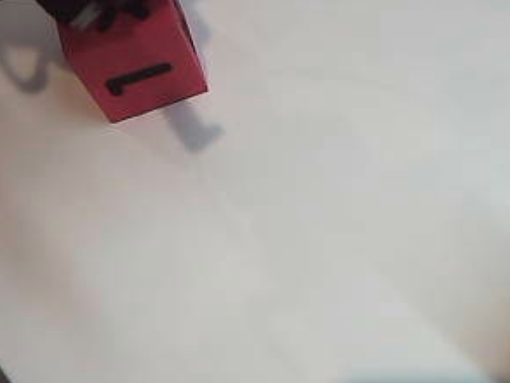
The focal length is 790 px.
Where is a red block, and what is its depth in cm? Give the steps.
Pixel: (140, 67)
Endpoints: (70, 62), (181, 11)
Size in pixels = √((181 − 70)² + (62 − 11)²) = 122 px
Physical size ≈ 5.3 cm
Distance from the camera = focal length × physical size / size in pixels = 790 × 5.3 / 122 = 34.3 cm
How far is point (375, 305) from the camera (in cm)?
34.1
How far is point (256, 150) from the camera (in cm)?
37.4
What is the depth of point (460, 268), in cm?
34.2
